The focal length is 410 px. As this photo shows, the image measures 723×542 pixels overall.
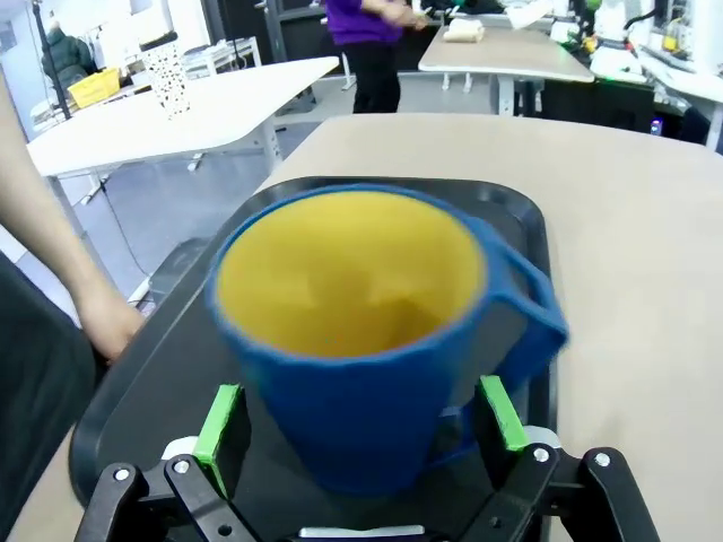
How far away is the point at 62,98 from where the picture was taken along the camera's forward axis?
4.395ft

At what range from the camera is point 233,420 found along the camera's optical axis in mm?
116

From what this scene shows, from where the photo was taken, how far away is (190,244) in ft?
4.068

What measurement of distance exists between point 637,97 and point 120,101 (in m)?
1.842

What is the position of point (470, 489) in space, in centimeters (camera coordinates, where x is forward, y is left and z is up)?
(16.7, -5.0, -9.8)

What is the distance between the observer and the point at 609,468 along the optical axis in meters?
0.081

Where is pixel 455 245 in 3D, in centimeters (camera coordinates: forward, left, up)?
(12.0, -2.8, 1.0)

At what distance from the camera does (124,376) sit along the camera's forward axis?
237 mm

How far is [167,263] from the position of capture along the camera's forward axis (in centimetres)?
117.9

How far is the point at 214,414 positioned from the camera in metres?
0.111

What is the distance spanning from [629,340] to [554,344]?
149 mm

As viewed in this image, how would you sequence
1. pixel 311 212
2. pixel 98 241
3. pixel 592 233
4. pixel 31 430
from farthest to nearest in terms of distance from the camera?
pixel 98 241 > pixel 592 233 > pixel 31 430 > pixel 311 212

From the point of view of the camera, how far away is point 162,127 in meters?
0.747

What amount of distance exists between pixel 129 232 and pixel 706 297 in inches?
103.84

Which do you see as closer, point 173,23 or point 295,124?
point 295,124

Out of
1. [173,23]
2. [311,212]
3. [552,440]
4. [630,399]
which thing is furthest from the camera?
[173,23]

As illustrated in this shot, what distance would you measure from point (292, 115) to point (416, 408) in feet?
11.767

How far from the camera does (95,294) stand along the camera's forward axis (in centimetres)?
30.9

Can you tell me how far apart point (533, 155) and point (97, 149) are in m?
0.867

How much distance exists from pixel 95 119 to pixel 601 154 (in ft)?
4.447

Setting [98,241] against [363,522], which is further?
[98,241]

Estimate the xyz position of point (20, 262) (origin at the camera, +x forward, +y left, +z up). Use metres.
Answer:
(2.226, 2.472, 0.115)
